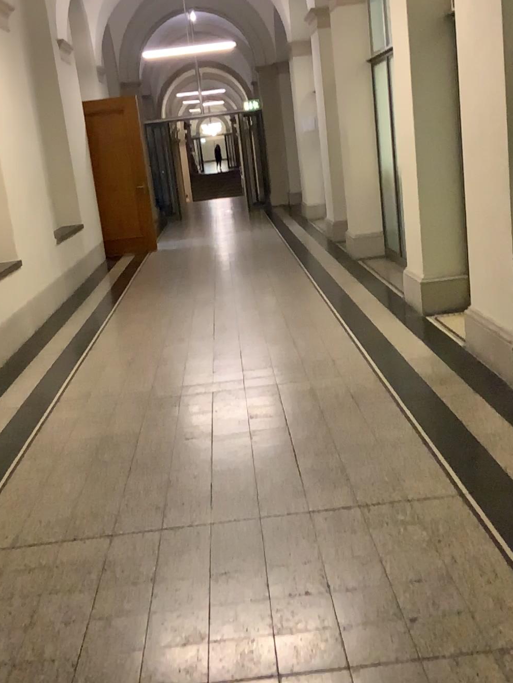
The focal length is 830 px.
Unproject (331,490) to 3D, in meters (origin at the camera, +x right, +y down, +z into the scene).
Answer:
(0.32, 0.63, 3.54)

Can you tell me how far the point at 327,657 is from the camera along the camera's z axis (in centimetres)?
241

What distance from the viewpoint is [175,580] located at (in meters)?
2.93

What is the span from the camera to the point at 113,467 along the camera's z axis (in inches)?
160

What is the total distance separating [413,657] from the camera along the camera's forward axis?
2373 millimetres

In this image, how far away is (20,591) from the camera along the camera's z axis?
2949mm

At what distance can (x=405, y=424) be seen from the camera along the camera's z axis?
4.20 m

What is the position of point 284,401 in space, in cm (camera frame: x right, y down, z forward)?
(16, 34, 478)

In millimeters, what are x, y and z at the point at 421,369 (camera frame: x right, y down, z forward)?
(981, 171, 4986)

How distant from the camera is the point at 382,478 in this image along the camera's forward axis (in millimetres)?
3596

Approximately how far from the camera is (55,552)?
3.22m

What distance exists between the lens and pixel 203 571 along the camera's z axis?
2.97 m
